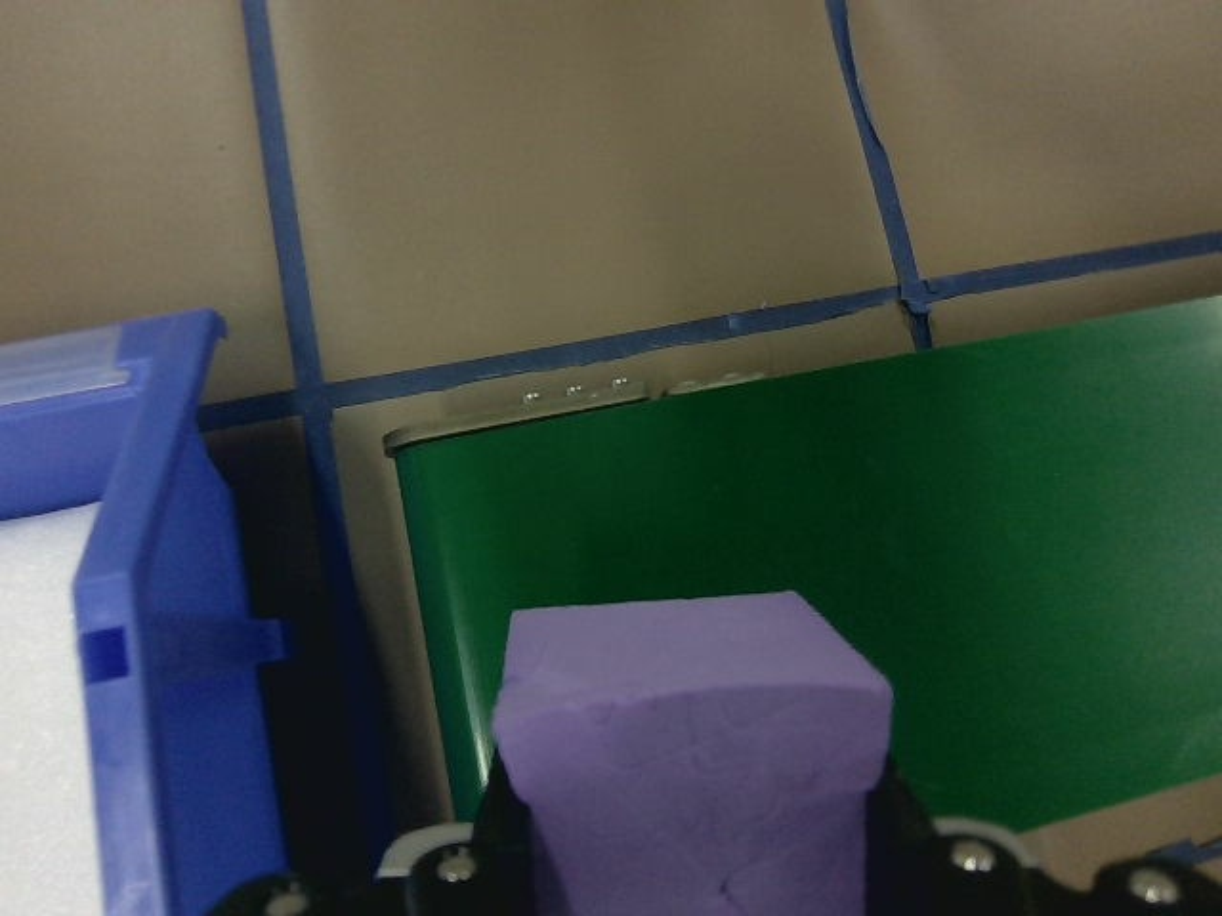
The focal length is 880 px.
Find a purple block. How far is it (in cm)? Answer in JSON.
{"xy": [694, 745], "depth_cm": 12.7}
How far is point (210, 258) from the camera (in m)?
0.336
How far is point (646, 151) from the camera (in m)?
0.364
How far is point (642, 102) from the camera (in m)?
0.367
